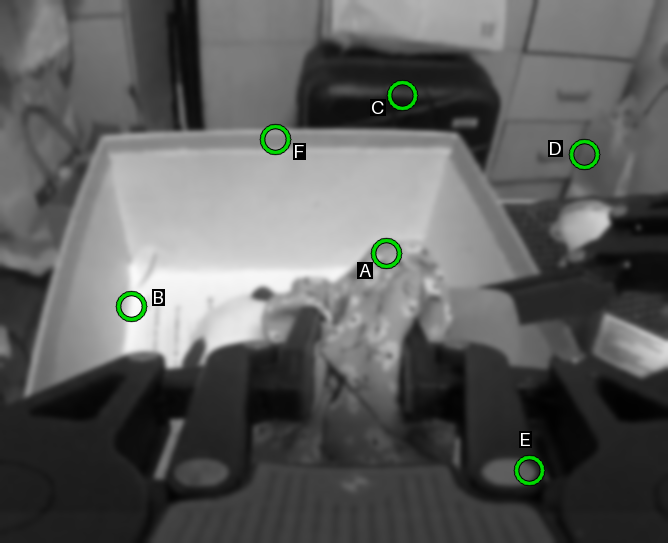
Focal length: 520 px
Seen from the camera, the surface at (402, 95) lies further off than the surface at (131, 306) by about 52.4 centimetres.
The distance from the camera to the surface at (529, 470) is 6.2 centimetres.
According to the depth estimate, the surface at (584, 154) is 126.8 centimetres from the camera.
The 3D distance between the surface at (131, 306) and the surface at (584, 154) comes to 128.5 centimetres.
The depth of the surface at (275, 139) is 27.8 centimetres.
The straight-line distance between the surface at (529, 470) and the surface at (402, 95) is 84.6 centimetres.
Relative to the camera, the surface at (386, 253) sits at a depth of 16.0 centimetres.
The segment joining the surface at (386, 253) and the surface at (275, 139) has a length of 14.3 centimetres.
